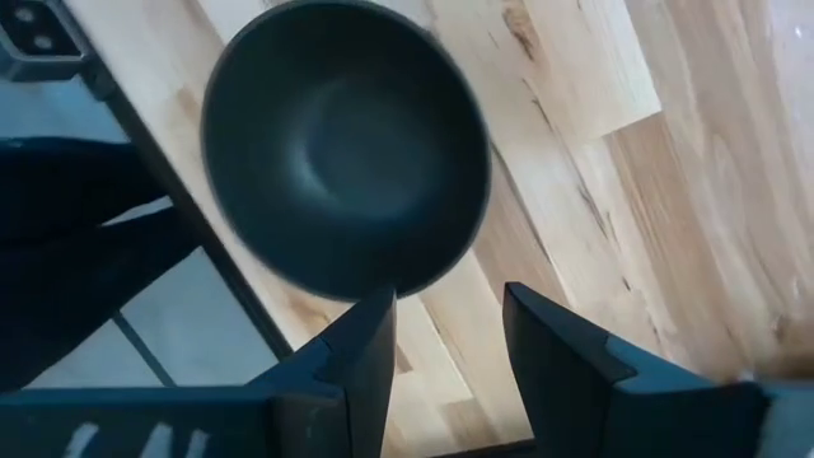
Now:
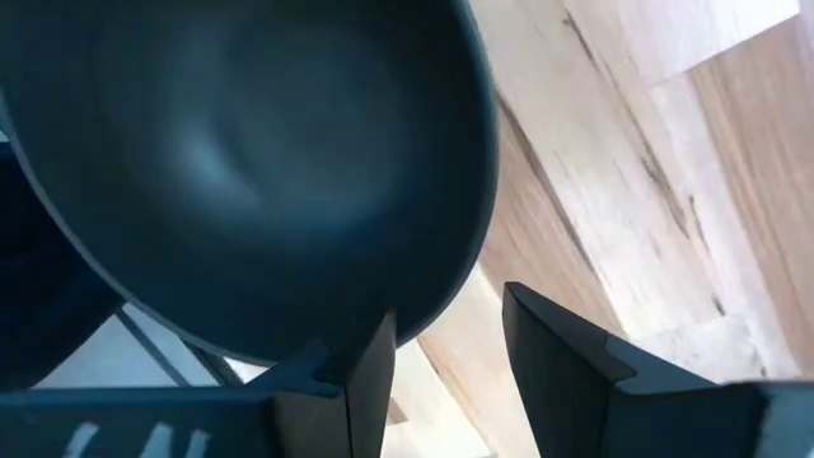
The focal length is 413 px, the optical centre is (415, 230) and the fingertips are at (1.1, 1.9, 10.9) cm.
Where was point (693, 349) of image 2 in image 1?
[613, 314]
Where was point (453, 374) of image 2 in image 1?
[448, 331]
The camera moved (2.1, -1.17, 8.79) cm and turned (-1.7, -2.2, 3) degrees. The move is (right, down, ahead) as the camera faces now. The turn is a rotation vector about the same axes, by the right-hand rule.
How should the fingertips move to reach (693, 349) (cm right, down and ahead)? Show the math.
Match in image 1: (613, 314)
Lens distortion: small
With the camera's turn undone = (613, 314) rotated by (1.7, 2.2, -3) degrees = (636, 292)
Shift in x = 636 - 693 = -57 px
Pixels from centre = 636 - 415 = 221 px
Depth = (focal length * move right - pixels from centre * move ahead) / shift = (413 * 2.1 - 221 * 8.79) / (-57) = (867.3 - 1942.59) / (-57) = -1075.29 / (-57) = 18.9 cm
Right of the camera ≈ 12.9 cm
Down from the camera ≈ 5.5 cm
From the fingertips = (right, down, depth) - fingertips = (12.9, 5.5, 18.9) - (1.1, 1.9, 10.9) = (11.8, 3.6, 8.0) cm
Between the fingers? no
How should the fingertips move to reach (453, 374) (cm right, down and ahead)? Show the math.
Match in image 1: (448, 331)
Lens distortion: small
With the camera's turn undone = (448, 331) rotated by (1.7, 2.2, -3) degrees = (469, 316)
Shift in y = 316 - 374 = -58 px
Pixels from centre = 316 - 230 = 86 px
Depth = (focal length * move down - pixels from centre * move ahead) / shift = (413 * (-1.17) - 86 * 8.79) / (-58) = (-483.21 - 755.94) / (-58) = -1239.15 / (-58) = 21.4 cm
Right of the camera = (x - centre x) * depth / focal length = (453 - 415) * 21.4 / 413 = 2.0 cm
Down from the camera = (y - centre y) * depth / focal length = (374 - 230) * 21.4 / 413 = 7.5 cm
From the fingertips = (right, down, depth) - fingertips = (2.0, 7.5, 21.4) - (1.1, 1.9, 10.9) = (0.9, 5.6, 10.5) cm
Between the fingers? no
